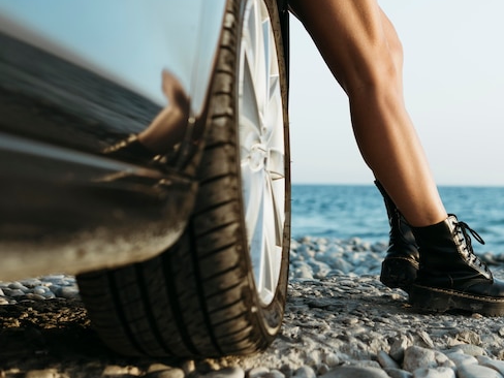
1. Who is nearer to the camera, the boot sole near 462,302 or the wheel rim?
The wheel rim.
2. Please determine how far apart the black boot near 399,249 and the wheel rim near 262,148 are. In meters, please.
0.58 metres.
